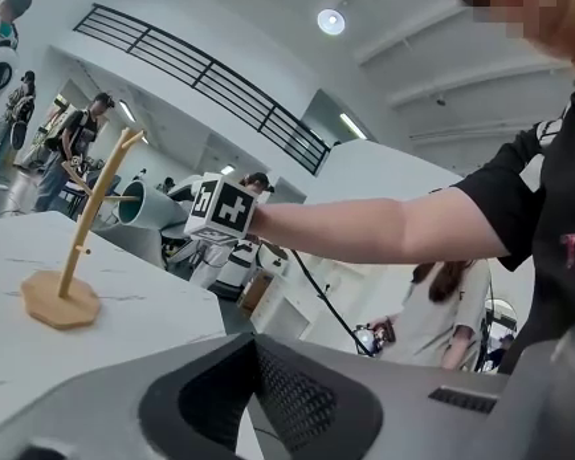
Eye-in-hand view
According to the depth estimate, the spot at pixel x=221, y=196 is 0.8 feet from the camera.
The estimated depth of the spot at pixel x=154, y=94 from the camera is 8.7 feet.
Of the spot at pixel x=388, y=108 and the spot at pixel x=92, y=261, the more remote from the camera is the spot at pixel x=388, y=108.
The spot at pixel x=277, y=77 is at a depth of 11.7 feet.
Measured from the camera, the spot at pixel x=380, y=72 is 12.3 feet away.
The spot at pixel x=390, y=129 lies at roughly 14.9 feet from the camera.
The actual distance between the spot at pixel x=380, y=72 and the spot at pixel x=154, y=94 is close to 15.4 feet.
